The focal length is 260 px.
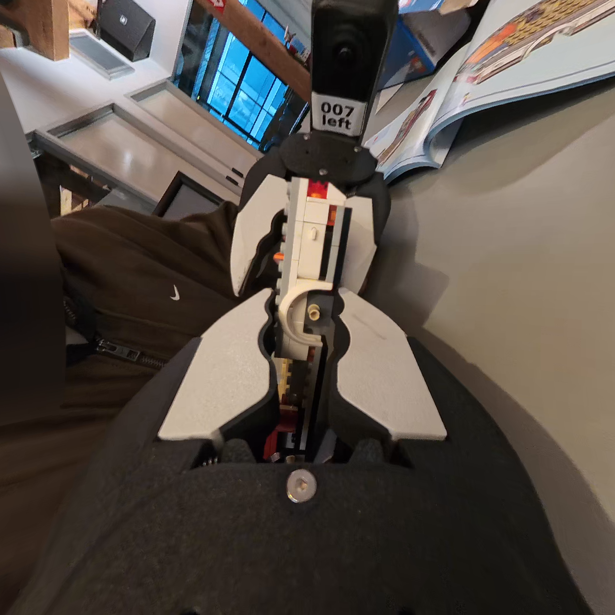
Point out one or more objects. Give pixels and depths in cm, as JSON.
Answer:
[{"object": "desk", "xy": [515, 233], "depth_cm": 13.5}, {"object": "open booklet", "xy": [499, 66], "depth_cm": 15.9}]

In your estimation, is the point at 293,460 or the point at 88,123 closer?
the point at 293,460

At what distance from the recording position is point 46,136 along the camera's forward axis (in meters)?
2.017

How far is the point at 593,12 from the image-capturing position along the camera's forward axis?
13.6 cm

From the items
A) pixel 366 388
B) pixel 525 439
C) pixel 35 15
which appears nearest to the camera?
pixel 366 388

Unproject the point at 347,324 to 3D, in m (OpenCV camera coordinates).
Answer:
(0.015, 0.007, 0.099)

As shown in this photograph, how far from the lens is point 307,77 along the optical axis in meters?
2.322

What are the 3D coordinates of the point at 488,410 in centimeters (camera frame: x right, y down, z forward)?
(7.7, 4.4, 11.0)

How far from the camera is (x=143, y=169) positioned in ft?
8.455

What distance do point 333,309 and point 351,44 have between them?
0.146 m

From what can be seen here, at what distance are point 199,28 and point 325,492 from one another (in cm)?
571.0

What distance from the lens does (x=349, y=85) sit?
163 millimetres

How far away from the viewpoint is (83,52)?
2.677 m

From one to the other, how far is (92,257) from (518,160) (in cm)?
40.8

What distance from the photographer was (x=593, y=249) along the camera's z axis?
4.11 inches

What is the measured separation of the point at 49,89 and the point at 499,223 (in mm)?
3724

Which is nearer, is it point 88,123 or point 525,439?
point 525,439

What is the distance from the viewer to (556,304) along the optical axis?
0.350 feet
